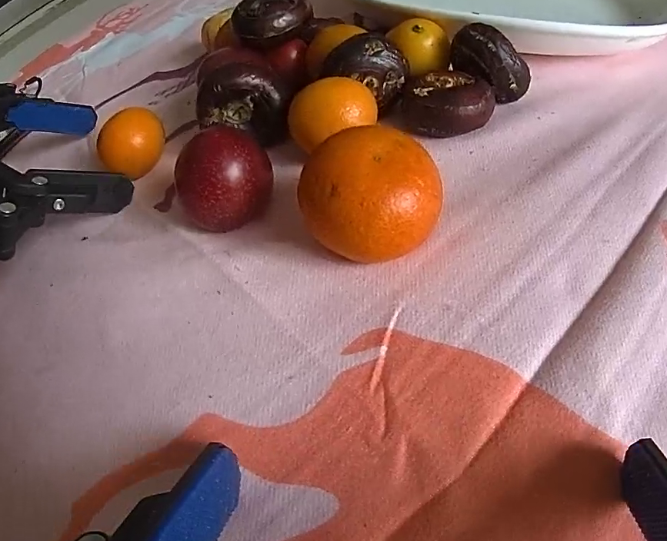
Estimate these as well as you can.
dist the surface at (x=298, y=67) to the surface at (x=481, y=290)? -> 161 mm.
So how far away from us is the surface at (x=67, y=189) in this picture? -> 177 mm.
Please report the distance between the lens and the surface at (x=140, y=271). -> 172 mm.
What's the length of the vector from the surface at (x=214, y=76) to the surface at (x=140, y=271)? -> 92 mm.
